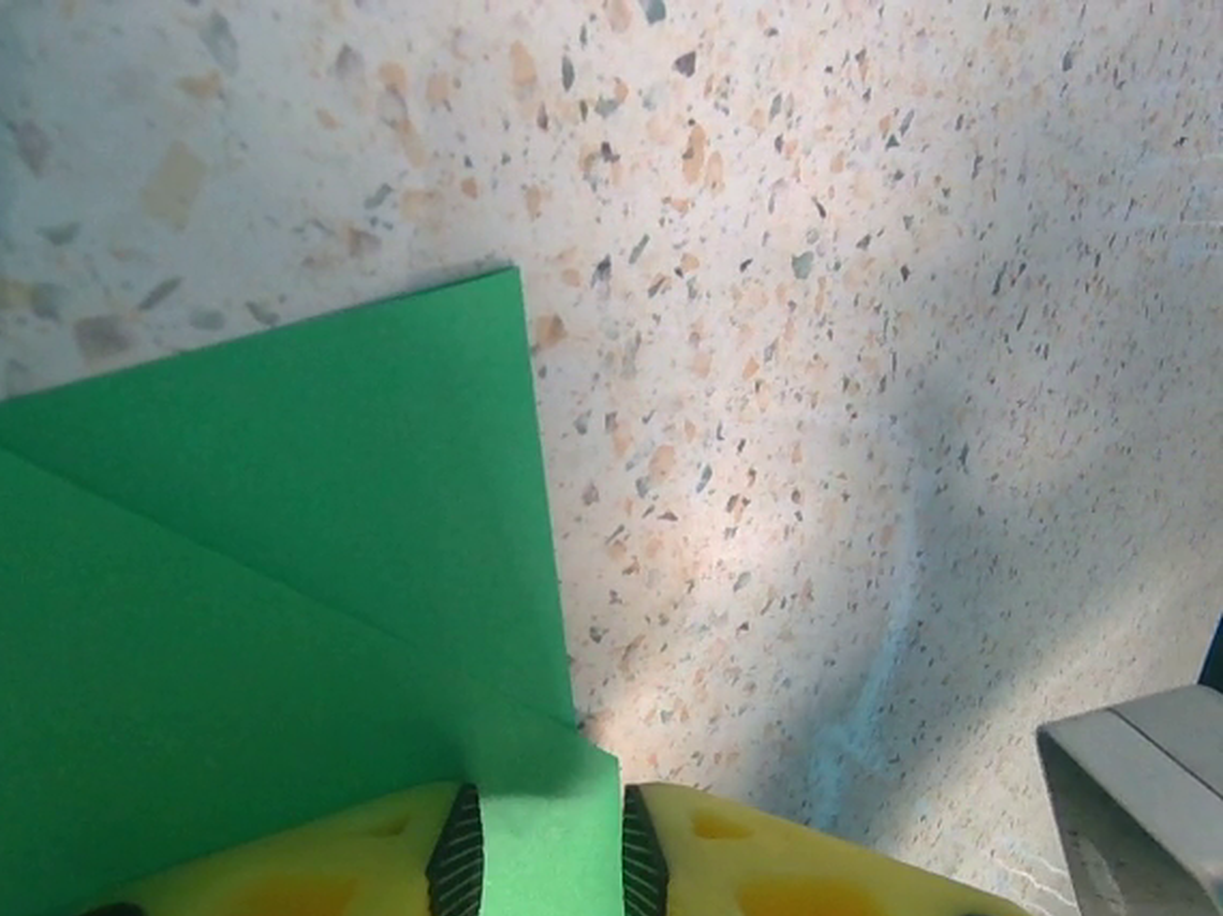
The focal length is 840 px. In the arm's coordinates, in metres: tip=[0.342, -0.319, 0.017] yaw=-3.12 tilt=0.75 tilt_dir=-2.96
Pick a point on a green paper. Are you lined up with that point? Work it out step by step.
Green paper: pixel (352, 451)
Spot straight below the gripper: (519, 798)
Gap right in the image ≈ -0.017 m
Gap up in the image ≈ 0.045 m
Image right, in the arm's axes = (cos(yaw), sin(yaw)) = (cos(-3.12), sin(-3.12)) = (-1.000, -0.022)
Image up, in the arm's axes = (-sin(yaw), cos(yaw)) = (0.022, -1.000)
Move = gap right * image right + gap up * image up = -0.017 * (-1.000, -0.022) + 0.045 * (0.022, -1.000) = (0.018, -0.045) m
Goal = tip + move = (0.342, -0.319) + (0.018, -0.045) = (0.360, -0.364) m
Distance to move = sqrt(0.018^2 + (-0.045)^2) = 0.048 m
Lined up (within 0.02 m)? 0.048 >= 0.02, so no
